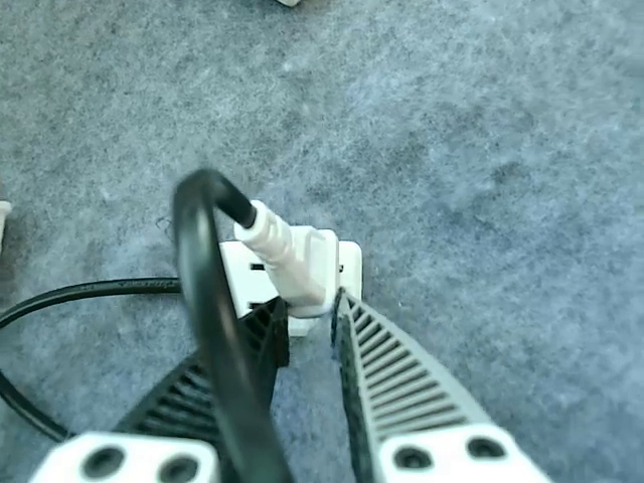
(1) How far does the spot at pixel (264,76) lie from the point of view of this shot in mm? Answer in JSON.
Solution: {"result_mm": 150}
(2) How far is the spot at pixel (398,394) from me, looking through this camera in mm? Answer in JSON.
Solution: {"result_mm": 90}
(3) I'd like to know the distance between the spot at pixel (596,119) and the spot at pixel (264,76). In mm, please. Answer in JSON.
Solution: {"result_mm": 102}
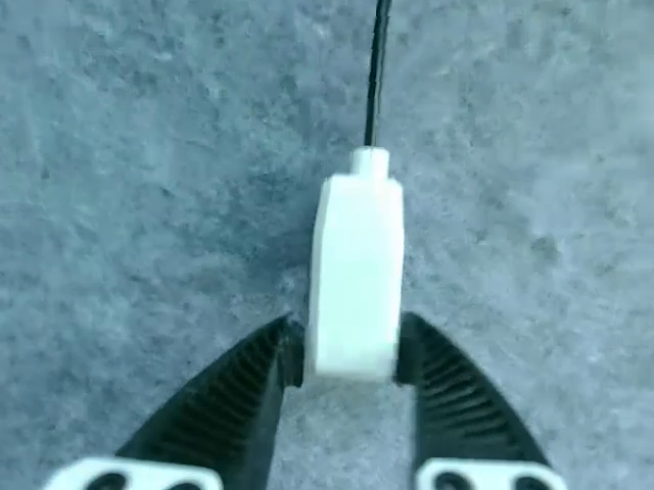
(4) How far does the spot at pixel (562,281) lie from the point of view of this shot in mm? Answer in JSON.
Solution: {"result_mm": 138}
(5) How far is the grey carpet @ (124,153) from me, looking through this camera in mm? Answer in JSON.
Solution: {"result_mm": 119}
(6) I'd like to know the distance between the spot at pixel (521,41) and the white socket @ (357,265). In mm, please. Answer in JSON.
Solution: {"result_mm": 83}
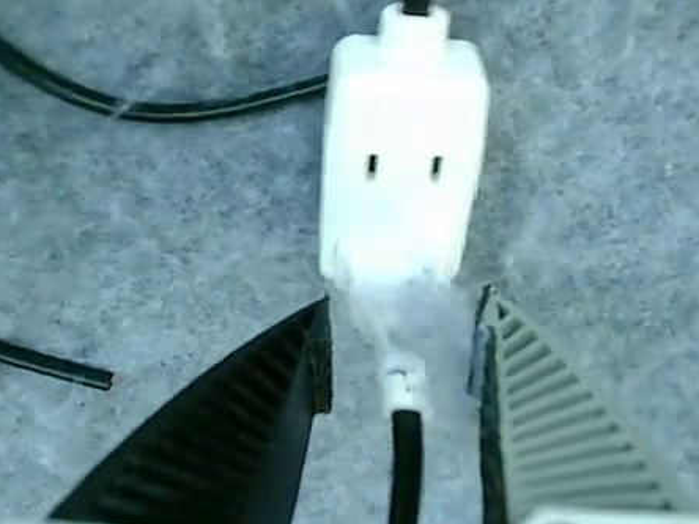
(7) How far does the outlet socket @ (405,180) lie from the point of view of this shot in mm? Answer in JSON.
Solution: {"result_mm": 138}
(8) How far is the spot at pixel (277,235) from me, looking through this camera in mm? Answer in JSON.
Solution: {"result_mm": 167}
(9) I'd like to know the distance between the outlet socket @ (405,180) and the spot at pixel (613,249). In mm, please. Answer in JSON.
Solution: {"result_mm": 60}
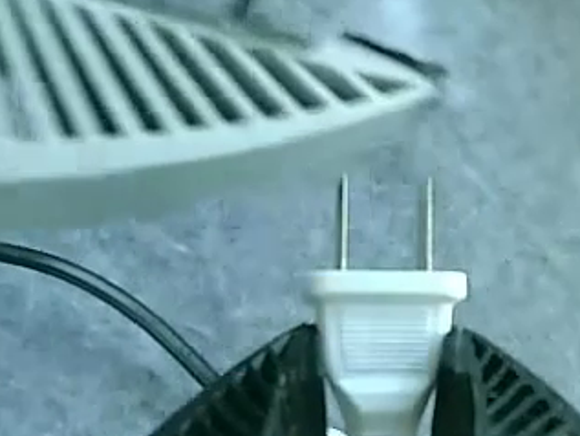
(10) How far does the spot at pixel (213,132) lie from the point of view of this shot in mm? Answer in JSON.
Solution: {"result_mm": 74}
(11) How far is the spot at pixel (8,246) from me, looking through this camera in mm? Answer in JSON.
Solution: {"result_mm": 223}
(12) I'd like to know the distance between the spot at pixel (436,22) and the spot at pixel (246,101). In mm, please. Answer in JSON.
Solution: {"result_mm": 206}
